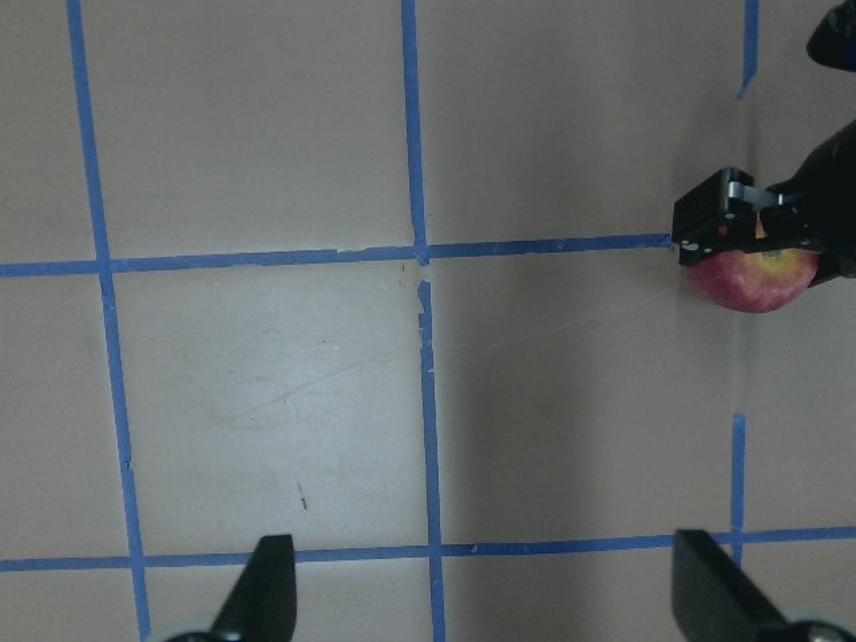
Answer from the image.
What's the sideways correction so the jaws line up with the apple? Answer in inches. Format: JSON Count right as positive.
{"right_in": 7.7}

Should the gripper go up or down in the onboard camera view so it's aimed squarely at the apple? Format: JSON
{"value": "up"}

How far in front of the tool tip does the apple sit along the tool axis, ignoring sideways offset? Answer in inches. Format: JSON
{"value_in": 9.7}

